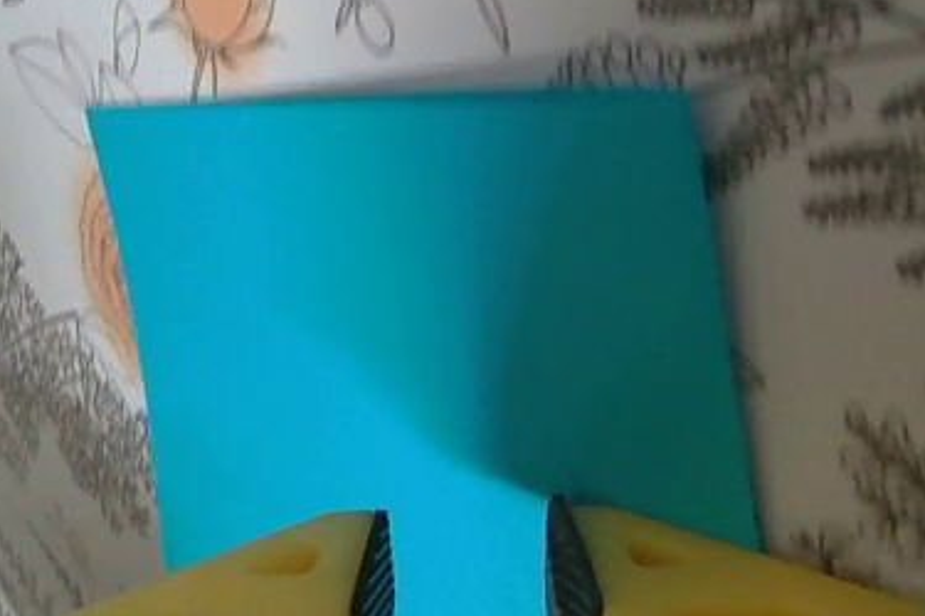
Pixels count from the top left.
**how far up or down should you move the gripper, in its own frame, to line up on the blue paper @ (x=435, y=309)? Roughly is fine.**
2 cm up.

